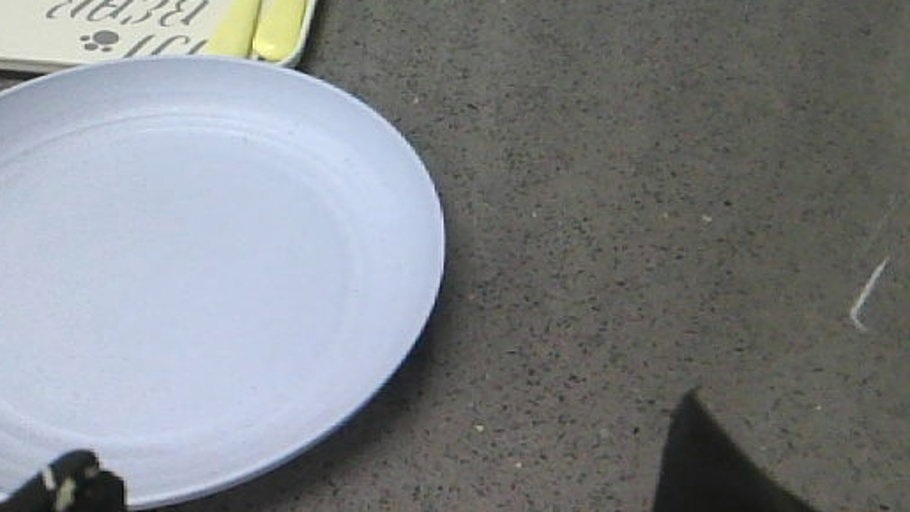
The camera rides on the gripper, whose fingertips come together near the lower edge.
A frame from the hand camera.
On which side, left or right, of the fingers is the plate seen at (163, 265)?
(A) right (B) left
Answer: B
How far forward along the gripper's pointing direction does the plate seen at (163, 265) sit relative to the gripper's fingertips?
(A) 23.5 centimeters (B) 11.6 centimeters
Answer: A
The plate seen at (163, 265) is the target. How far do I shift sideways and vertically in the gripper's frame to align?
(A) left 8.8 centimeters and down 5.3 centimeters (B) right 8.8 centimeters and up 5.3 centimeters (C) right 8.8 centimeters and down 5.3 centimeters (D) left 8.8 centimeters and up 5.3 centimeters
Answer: A
